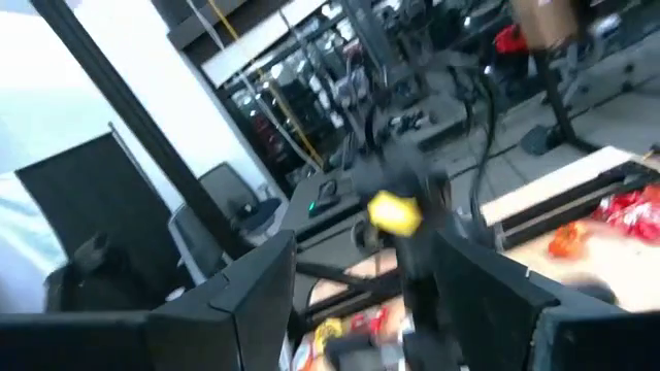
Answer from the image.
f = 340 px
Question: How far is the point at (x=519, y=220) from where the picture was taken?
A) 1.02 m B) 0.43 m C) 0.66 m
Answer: C)

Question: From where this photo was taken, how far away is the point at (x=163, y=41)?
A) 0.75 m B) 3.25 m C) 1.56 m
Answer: B)

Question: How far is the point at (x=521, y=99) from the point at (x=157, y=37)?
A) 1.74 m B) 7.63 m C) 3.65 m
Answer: C)

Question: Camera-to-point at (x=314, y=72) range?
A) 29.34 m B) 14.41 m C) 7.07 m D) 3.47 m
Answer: D)

